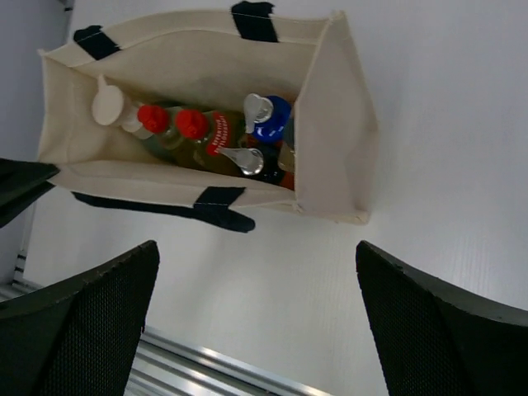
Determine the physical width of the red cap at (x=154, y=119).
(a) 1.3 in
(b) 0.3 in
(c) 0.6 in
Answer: (a) 1.3 in
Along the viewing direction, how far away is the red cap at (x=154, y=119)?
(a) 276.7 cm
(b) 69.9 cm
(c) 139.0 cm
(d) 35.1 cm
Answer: (d) 35.1 cm
